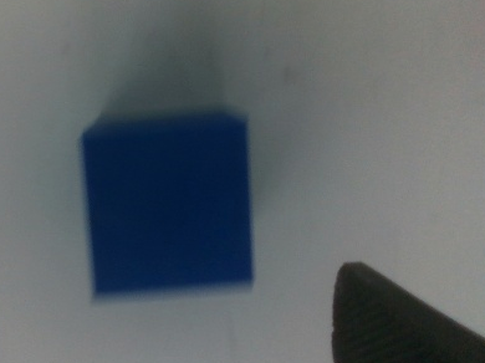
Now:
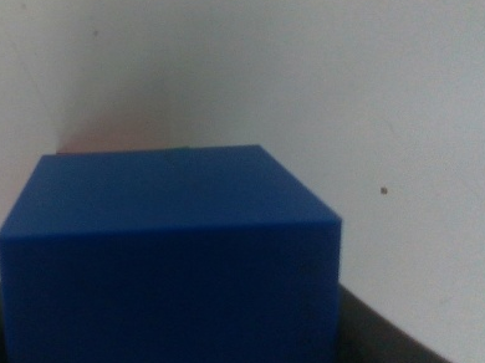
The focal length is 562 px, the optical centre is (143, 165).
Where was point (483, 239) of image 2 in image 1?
out of view
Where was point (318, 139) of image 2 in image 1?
out of view
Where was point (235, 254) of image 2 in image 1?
moved
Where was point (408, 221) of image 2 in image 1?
out of view
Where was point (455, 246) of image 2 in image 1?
out of view
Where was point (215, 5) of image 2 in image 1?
out of view
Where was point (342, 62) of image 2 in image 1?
out of view
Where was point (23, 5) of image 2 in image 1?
out of view
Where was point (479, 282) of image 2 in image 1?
out of view
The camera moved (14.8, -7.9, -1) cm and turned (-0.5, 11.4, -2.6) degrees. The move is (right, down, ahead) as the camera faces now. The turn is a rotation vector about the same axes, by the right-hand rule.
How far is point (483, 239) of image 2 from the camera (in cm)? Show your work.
Same point in image 1: out of view, so can't triangulate
Estimated depth ≈ 26.5 cm
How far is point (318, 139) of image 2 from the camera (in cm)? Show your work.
Same point in image 1: out of view, so can't triangulate
Estimated depth ≈ 24.5 cm
